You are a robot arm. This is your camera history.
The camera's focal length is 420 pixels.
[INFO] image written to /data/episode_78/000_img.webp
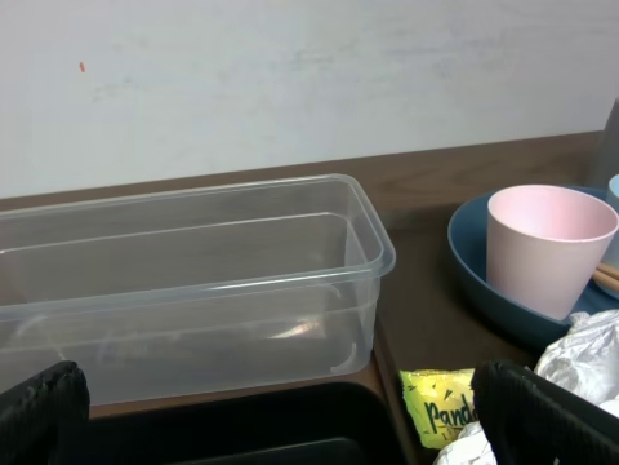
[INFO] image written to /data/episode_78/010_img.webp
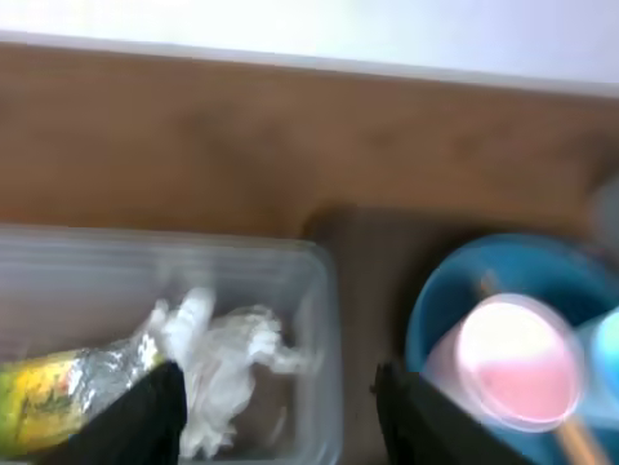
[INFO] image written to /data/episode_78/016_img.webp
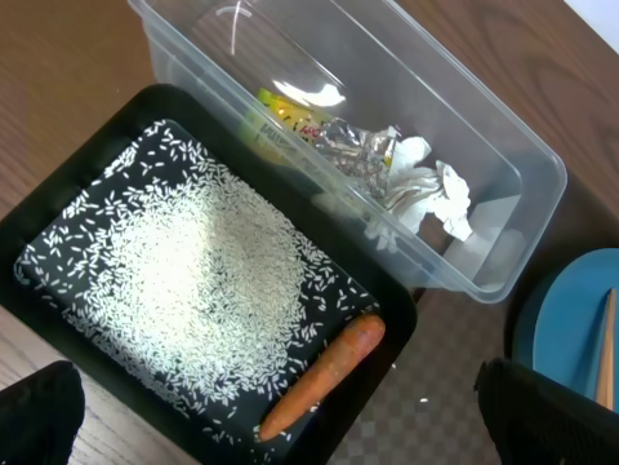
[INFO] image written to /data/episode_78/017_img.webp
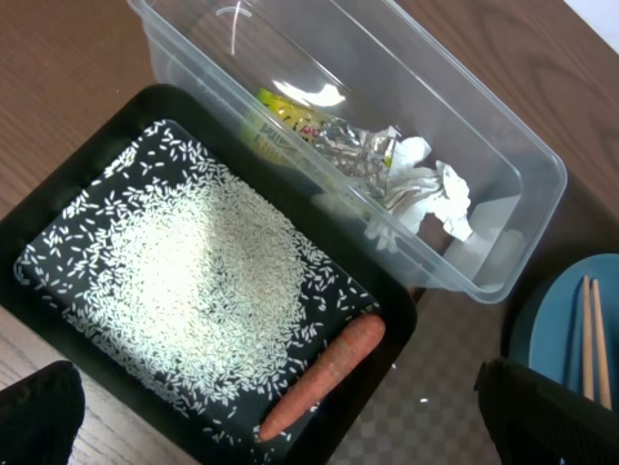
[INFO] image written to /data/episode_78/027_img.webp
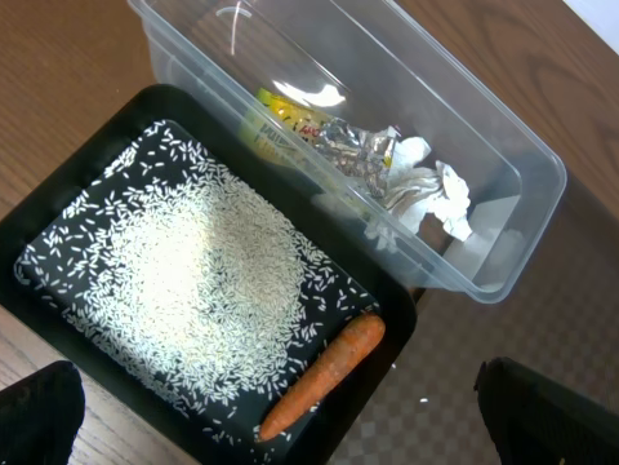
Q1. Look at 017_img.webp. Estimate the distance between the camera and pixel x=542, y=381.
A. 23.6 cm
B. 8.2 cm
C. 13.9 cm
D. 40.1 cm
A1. B. 8.2 cm

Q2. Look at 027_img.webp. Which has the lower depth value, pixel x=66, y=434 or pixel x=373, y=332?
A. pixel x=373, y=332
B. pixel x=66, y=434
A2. B. pixel x=66, y=434

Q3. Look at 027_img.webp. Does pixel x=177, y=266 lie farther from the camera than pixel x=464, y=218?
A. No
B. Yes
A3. A. No

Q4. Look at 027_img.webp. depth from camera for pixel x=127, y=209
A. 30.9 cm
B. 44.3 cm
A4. A. 30.9 cm

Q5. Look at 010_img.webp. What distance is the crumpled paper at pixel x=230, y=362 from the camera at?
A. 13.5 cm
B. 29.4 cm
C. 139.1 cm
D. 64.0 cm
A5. B. 29.4 cm

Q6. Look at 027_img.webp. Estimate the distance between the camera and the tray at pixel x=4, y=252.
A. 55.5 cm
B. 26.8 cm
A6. B. 26.8 cm

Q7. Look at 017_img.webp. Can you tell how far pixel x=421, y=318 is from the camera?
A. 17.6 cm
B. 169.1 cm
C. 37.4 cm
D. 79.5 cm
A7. C. 37.4 cm

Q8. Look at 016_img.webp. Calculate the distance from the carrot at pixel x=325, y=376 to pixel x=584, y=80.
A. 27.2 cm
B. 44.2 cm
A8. B. 44.2 cm

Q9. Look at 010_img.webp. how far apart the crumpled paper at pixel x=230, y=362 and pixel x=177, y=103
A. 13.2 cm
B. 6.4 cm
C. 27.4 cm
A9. C. 27.4 cm

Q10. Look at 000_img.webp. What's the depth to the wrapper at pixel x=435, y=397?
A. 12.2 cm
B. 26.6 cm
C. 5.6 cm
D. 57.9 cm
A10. B. 26.6 cm

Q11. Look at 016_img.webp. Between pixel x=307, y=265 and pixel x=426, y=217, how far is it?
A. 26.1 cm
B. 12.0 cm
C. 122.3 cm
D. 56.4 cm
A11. B. 12.0 cm

